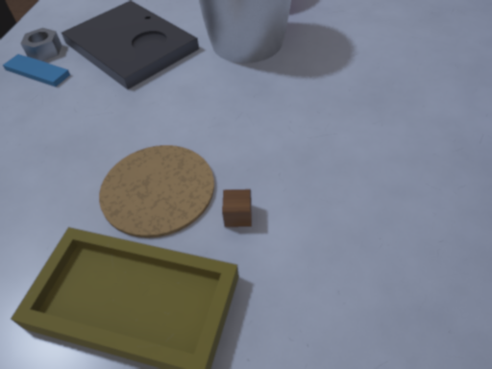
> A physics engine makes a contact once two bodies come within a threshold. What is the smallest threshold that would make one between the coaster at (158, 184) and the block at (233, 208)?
1.2 centimetres
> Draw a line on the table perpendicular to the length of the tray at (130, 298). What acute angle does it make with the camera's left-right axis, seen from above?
71 deg
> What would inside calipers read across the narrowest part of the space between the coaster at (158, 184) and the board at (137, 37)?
8.6 centimetres
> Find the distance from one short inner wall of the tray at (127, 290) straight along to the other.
10.1 centimetres
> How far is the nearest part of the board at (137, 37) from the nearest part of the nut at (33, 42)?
0.4 centimetres
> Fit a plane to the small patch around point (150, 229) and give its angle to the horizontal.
1 deg
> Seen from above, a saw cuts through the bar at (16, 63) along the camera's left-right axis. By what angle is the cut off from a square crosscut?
60 deg
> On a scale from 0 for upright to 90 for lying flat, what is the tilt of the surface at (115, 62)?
90 deg
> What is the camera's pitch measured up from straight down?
39 deg
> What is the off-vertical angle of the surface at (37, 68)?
90 deg
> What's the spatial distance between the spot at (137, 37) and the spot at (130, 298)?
28.5 centimetres
